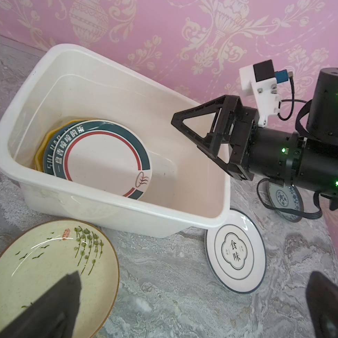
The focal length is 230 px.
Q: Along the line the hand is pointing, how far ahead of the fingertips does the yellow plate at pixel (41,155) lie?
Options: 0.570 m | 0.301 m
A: 0.301 m
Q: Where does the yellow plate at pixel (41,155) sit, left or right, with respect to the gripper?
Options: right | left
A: left
